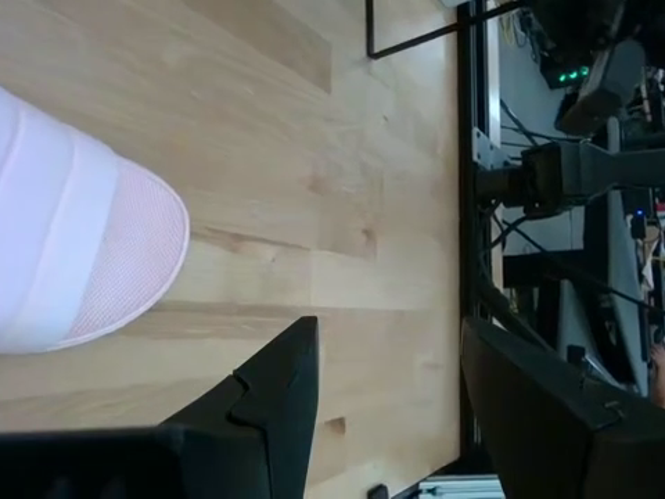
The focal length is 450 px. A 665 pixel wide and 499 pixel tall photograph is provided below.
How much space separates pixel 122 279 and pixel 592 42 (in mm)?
306

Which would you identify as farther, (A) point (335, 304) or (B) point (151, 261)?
(A) point (335, 304)

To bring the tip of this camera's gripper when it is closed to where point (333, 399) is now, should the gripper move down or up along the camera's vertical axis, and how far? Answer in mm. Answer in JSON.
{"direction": "down", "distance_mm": 110}

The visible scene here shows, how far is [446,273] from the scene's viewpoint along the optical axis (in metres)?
0.586

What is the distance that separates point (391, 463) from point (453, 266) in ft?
0.885

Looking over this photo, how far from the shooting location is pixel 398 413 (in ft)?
1.542

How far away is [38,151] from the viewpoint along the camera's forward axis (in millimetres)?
173

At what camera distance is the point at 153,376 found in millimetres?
258

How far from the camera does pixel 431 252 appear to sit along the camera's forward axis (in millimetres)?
556

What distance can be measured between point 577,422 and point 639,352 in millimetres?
1225

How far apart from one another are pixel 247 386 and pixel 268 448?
0.038ft

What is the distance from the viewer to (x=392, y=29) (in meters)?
0.509

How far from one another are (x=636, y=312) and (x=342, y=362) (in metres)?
0.946

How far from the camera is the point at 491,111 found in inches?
27.32

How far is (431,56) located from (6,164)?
1.773 ft

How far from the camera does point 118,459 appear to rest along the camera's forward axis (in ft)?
0.117

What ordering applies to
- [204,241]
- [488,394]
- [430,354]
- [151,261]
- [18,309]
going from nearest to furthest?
[488,394] < [18,309] < [151,261] < [204,241] < [430,354]

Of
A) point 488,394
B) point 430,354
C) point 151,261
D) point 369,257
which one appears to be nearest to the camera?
point 488,394

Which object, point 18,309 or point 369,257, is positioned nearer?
point 18,309

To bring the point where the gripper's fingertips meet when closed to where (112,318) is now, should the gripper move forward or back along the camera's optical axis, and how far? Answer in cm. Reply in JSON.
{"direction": "forward", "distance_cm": 10.7}

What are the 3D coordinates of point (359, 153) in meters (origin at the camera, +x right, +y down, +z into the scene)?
(0.027, -0.094, 0.441)

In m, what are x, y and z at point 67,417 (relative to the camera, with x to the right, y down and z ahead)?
(-0.130, 0.083, 0.223)

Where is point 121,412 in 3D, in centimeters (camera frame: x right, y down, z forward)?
(-11.3, 8.8, 24.3)

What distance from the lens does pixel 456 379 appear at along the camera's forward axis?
594 millimetres

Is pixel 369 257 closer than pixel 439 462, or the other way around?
pixel 369 257

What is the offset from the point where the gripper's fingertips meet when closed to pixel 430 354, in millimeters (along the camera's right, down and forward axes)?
(104, 106, 426)

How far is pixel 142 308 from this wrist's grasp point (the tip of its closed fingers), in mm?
166
